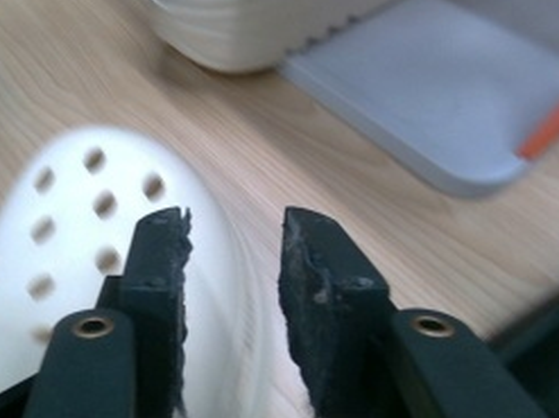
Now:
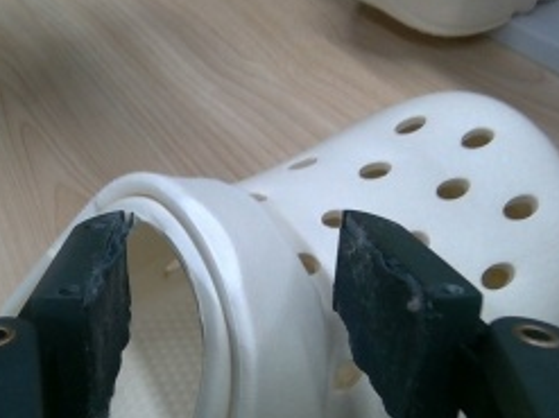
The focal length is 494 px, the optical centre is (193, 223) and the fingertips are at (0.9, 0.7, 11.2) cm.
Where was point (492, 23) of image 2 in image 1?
[262, 62]
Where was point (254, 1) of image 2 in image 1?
[80, 31]
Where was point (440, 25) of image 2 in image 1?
[221, 63]
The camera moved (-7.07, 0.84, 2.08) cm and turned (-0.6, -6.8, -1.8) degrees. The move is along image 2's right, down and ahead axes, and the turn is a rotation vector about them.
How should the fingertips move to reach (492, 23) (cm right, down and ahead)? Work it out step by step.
Match in image 1: (262, 62)
Lens distortion: small
Without the rotation = (262, 62) rotated by (0.6, 6.8, 1.8) degrees = (329, 55)
Parallax in x = 329 - 492 = -163 px
Pixels from centre = 329 - 193 = 136 px
Depth = (focal length * move right - pixels from centre * move ahead) / parallax = (494 * (-7.07) - 136 * 2.08) / (-163) = (-3492.58 - 282.88) / (-163) = -3775.46 / (-163) = 23.2 cm
Right of the camera ~ 14.2 cm
Down from the camera ~ -9.5 cm
Offset = (right, down, depth) - fingertips = (14.2, -9.5, 23.2) - (0.9, 0.7, 11.2) = (13.3, -10.2, 12.0) cm
Between the fingers? no
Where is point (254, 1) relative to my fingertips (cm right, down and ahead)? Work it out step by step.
Match in image 1: (80, 31)
Lens distortion: small
Without the rotation = (80, 31) rotated by (0.6, 6.8, 1.8) degrees = (146, 26)
Parallax in x = 146 - 254 = -108 px
Pixels from centre = 146 - 193 = -47 px
Depth = (focal length * move right - pixels from centre * move ahead) / parallax = (494 * (-7.07) - (-47) * 2.08) / (-108) = (-3492.58 - (-97.76)) / (-108) = -3394.82 / (-108) = 31.4 cm
Right of the camera = (x - centre x) * depth / focal length = (254 - 193) * 31.4 / 494 = 3.9 cm
Down from the camera = (y - centre y) * depth / focal length = (1 - 223) * 31.4 / 494 = -14.1 cm
Offset = (right, down, depth) - fingertips = (3.9, -14.1, 31.4) - (0.9, 0.7, 11.2) = (3.0, -14.8, 20.2) cm
Between the fingers? no
